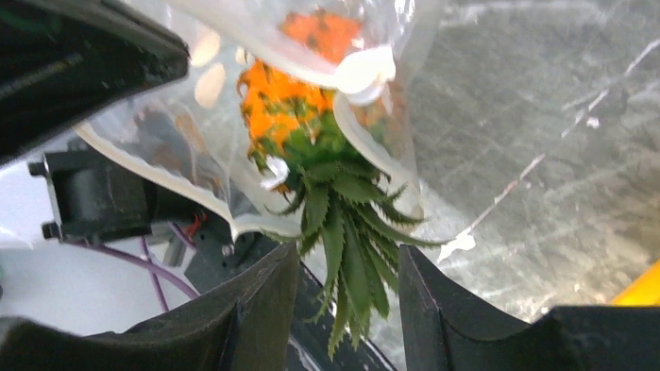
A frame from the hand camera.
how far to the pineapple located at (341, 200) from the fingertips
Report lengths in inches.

2.7

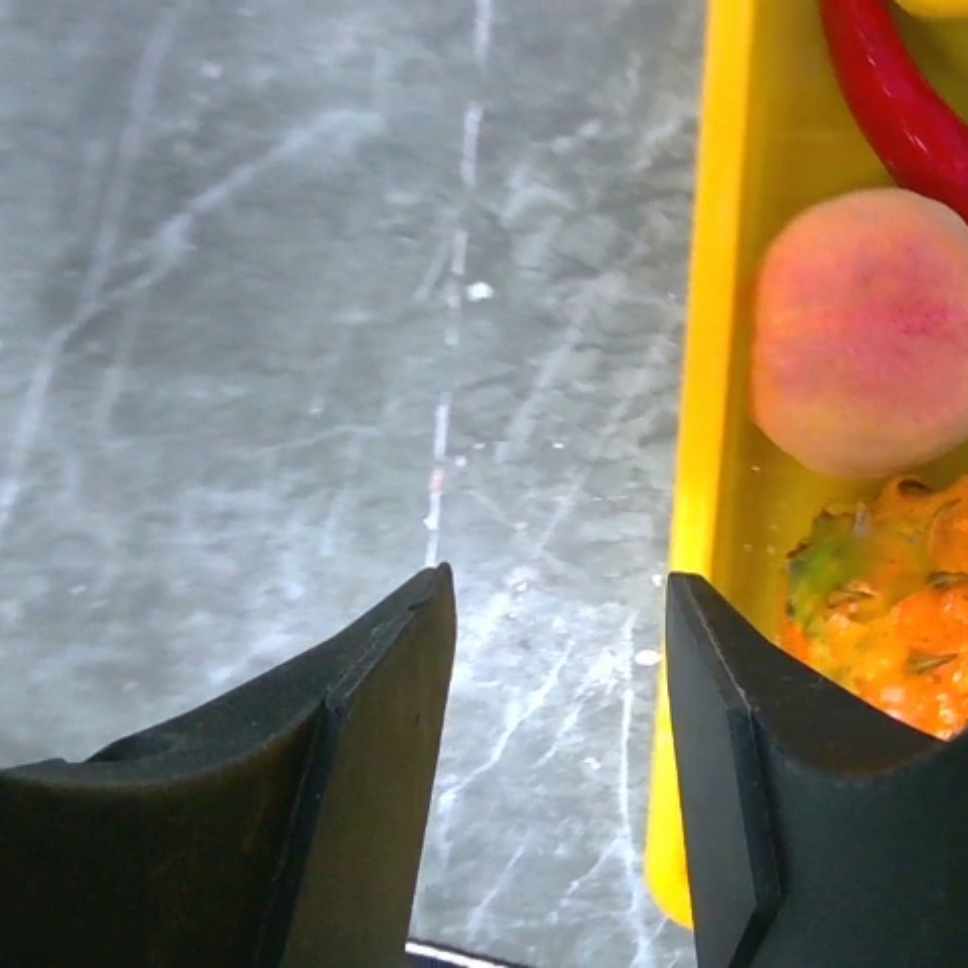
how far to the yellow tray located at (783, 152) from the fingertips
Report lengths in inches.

7.4

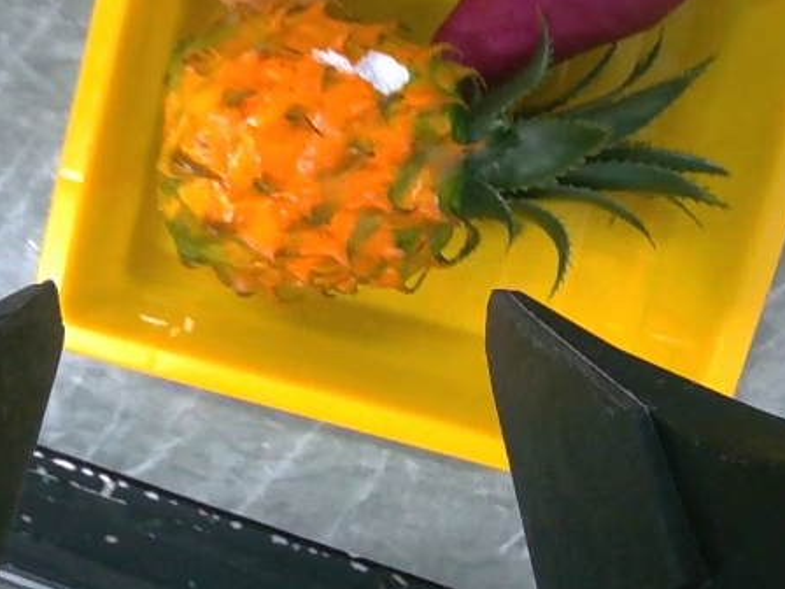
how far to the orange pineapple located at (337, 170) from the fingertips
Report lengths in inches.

3.2

